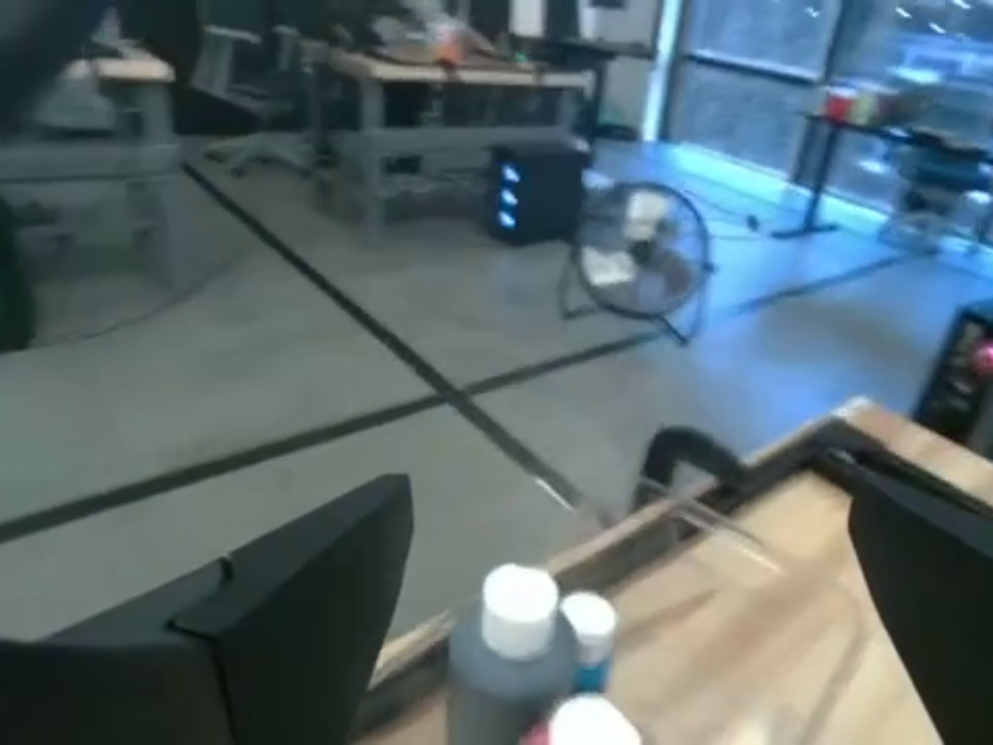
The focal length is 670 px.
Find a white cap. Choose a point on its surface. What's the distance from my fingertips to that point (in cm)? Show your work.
Where the fingertips would meet: pixel (647, 496), depth ~ 11.0 cm
White cap: pixel (520, 590), depth ~ 24.5 cm
Forward = object depth - fingertip depth = 24.5 - 11.0 = 13.5 cm
Right of the fingertips ~ -3.4 cm
Down from the fingertips ~ 5.8 cm
Total distance = sqrt(forward**2 + right**2 + down**2) = sqrt(13.5**2 + (-3.4)**2 + 5.8**2) = 15.1 cm
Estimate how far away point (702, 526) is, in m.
0.539
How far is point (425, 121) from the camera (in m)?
3.222
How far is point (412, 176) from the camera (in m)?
3.484
